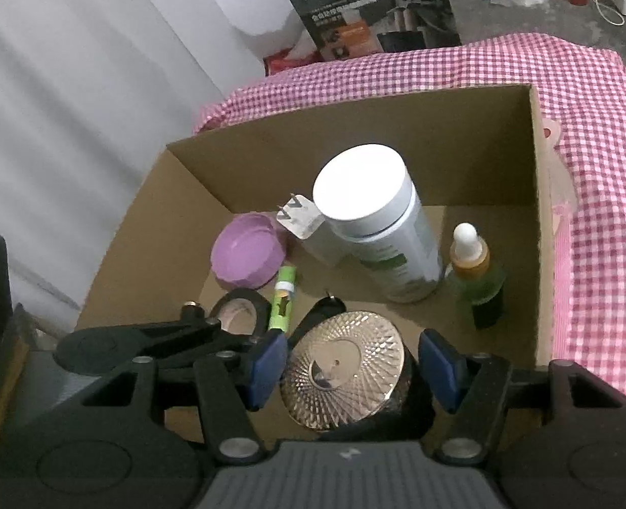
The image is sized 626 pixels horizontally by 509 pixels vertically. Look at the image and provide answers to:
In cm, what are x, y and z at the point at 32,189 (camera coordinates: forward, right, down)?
(96.0, -91.6, -20.2)

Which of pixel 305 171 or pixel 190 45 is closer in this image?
pixel 305 171

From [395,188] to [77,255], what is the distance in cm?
128.8

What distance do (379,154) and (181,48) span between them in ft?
4.815

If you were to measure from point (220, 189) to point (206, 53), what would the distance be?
1282 millimetres

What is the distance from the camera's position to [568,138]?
0.852 ft

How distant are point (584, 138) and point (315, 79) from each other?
0.318 metres

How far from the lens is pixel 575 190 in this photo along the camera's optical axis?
24.3 cm

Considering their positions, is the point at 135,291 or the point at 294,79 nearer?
the point at 135,291

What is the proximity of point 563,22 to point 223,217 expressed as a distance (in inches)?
56.65

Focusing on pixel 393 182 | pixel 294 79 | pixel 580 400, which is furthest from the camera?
pixel 294 79

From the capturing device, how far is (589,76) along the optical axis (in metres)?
0.280

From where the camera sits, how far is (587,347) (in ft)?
0.614

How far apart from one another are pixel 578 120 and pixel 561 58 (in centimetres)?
10.7

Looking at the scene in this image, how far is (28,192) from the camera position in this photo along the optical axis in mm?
949

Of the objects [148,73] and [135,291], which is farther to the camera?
[148,73]

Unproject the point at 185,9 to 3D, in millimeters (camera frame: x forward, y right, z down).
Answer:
(1162, -508, -919)

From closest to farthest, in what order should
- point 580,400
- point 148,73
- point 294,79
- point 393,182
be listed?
1. point 580,400
2. point 393,182
3. point 294,79
4. point 148,73

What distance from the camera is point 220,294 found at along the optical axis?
357 mm

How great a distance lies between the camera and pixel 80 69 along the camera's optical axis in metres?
0.995

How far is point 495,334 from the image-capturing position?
0.730 feet

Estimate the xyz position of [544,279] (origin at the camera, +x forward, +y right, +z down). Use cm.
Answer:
(12.2, 8.6, 1.0)

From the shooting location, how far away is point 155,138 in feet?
4.310
